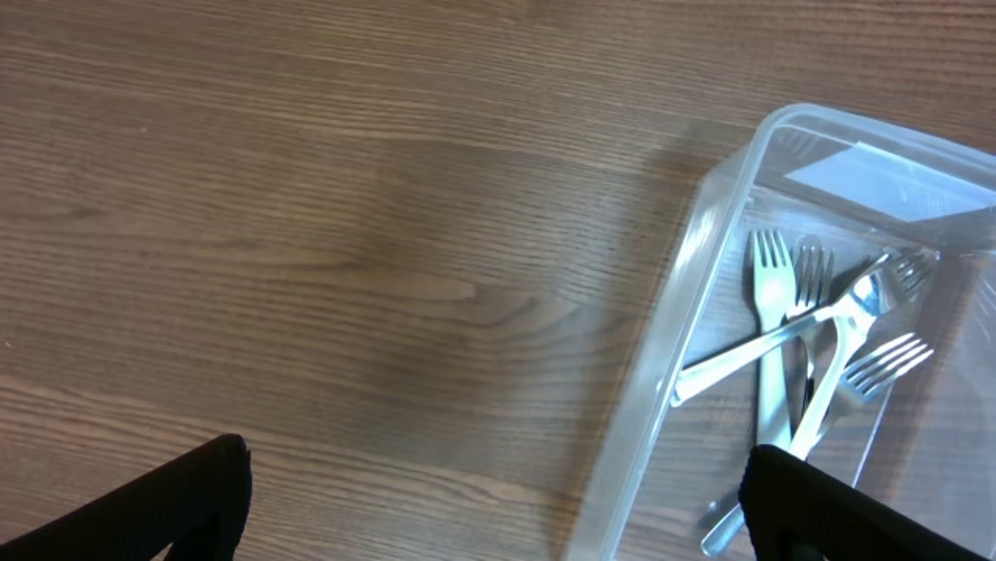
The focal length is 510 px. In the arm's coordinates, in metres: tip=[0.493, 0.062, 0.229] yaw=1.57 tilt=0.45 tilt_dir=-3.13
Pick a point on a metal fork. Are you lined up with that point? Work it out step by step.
Metal fork: pixel (873, 373)
Where the gripper would land: (501, 333)
Offset right in the picture ≈ 0.242 m
Offset up in the picture ≈ -0.022 m
Picture right, in the arm's axes = (cos(yaw), sin(yaw)) = (cos(1.57), sin(1.57)) = (0.001, 1.000)
Picture up, in the arm's axes = (-sin(yaw), cos(yaw)) = (-1.000, 0.001)
Move = offset right * picture right + offset up * picture up = 0.242 * (0.001, 1.000) + (-0.022) * (-1.000, 0.001) = (0.022, 0.242) m
Target = tip + move = (0.493, 0.062) + (0.022, 0.242) = (0.515, 0.304) m
Distance to move = sqrt(0.022^2 + 0.242^2) = 0.243 m
Lined up (within 0.02 m)? 0.243 >= 0.02, so no
